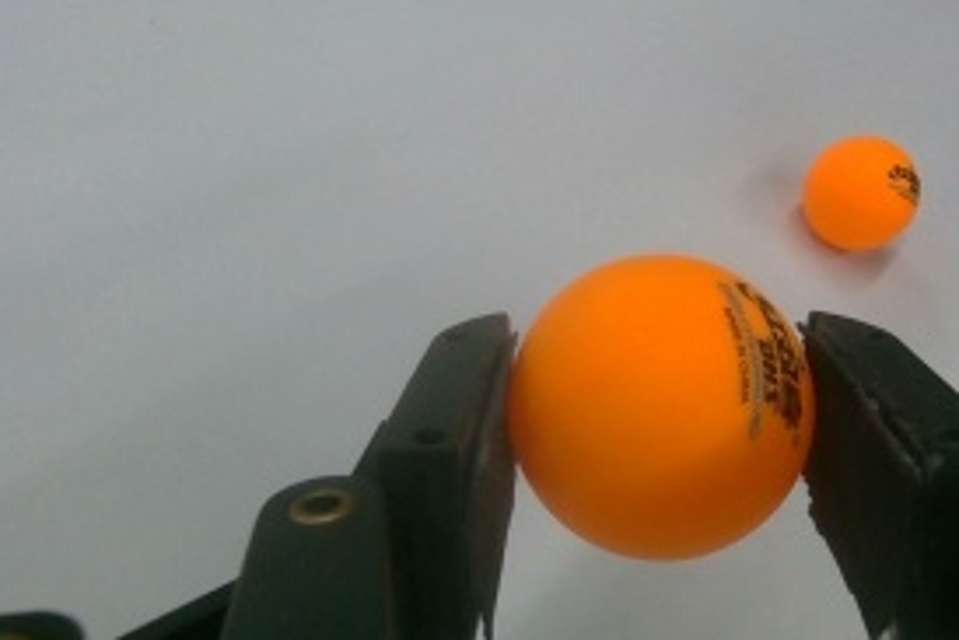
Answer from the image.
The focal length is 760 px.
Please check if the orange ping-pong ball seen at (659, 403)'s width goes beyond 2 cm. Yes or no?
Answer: Yes
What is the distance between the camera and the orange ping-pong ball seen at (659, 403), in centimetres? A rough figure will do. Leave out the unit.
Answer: 7
